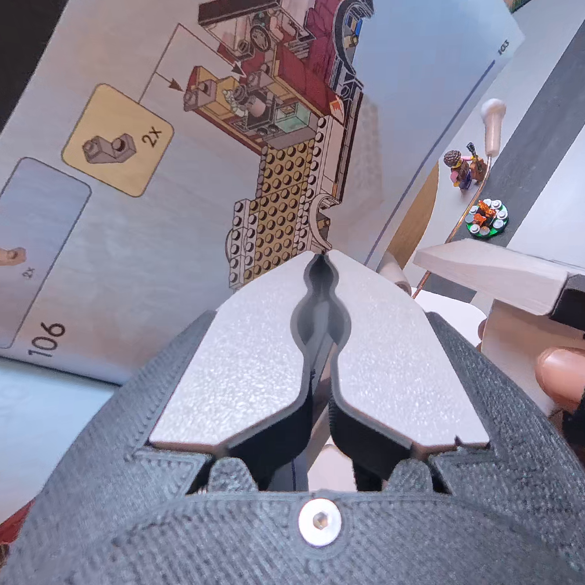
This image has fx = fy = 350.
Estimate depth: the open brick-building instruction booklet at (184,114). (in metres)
About 0.105 metres.
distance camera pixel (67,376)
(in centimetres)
About 11.7 centimetres.
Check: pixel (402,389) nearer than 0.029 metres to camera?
No.
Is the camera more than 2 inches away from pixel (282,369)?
Yes.
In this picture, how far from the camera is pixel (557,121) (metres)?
About 0.264 metres.
